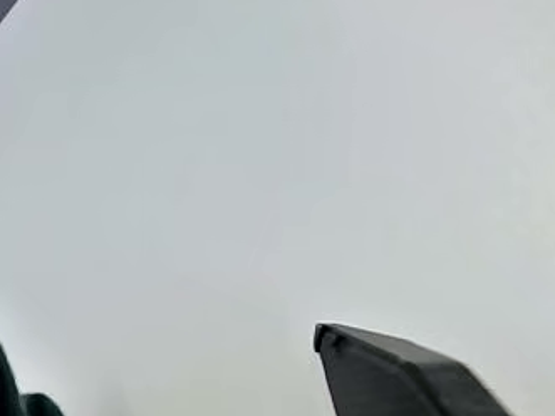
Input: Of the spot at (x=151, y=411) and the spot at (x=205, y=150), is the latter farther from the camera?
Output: yes
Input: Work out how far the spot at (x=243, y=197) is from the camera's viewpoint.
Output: 7.7 inches
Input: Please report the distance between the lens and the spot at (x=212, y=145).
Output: 8.6 inches
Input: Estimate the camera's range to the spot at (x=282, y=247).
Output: 6.9 inches
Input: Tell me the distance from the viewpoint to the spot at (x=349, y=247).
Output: 6.5 inches
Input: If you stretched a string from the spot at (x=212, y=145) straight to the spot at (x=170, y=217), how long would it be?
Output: 1.4 inches
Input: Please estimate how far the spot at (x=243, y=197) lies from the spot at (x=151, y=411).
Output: 3.4 inches
